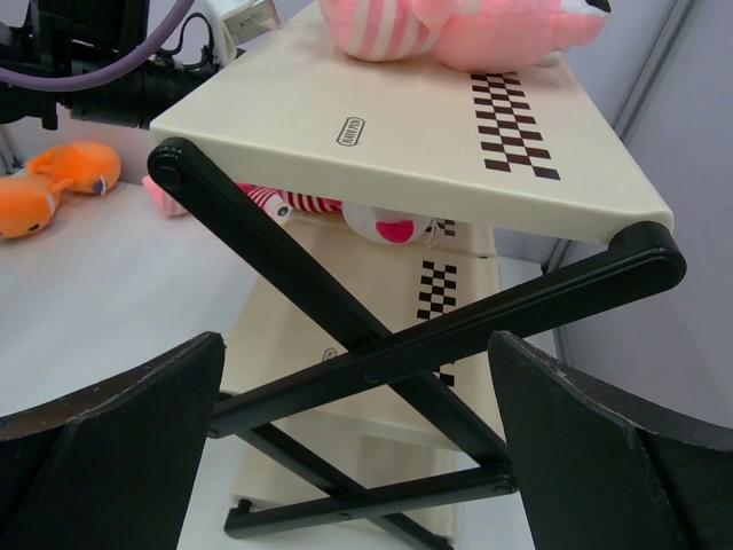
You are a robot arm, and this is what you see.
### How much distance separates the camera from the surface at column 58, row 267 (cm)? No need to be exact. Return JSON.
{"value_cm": 74}

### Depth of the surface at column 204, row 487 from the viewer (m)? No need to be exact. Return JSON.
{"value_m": 0.50}

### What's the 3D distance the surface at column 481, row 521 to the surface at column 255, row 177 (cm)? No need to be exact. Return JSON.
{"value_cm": 47}

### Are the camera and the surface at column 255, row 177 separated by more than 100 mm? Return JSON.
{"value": true}

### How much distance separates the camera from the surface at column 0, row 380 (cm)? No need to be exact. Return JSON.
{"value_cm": 57}

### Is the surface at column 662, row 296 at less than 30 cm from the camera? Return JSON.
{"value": false}

